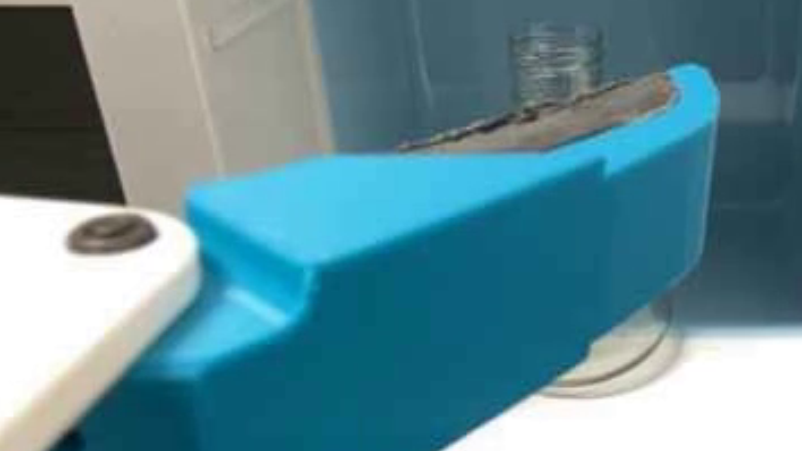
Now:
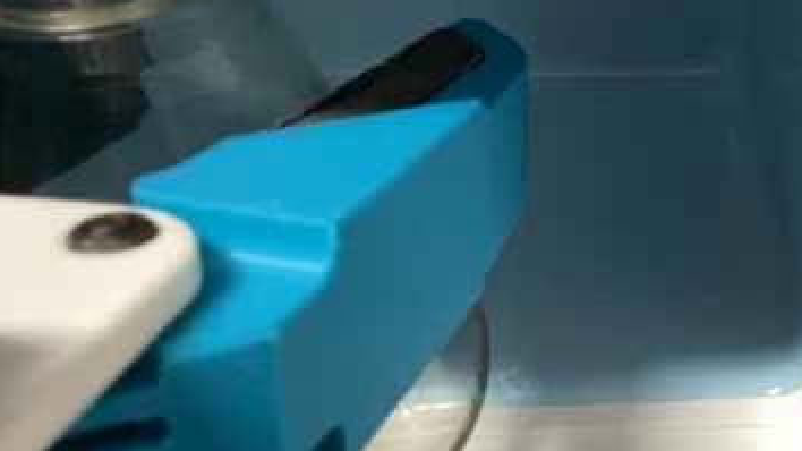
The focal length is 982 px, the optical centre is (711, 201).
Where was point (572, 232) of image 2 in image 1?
[710, 277]
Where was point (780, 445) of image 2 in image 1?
out of view
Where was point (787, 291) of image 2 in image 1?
out of view
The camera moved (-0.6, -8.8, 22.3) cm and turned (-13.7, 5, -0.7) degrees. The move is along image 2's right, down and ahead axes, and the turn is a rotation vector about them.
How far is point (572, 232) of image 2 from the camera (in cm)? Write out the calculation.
Same point in image 1: (710, 277)
Lens distortion: small
Without the rotation = (710, 277) rotated by (13.7, -5, 0.7) degrees = (624, 40)
Shift in y = 40 - 232 = -192 px
Pixels from centre = 40 - 201 = -161 px
Depth = (focal length × move down - pixels from centre × move ahead) / shift = (982 × (-8.8) - (-161) × 22.3) / (-192) = (-8641.6 - (-3590.3)) / (-192) = -5051.3 / (-192) = 26.3 cm
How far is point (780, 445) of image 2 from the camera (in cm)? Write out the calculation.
Same point in image 1: out of view, so can't triangulate
Depth ≈ 21.1 cm
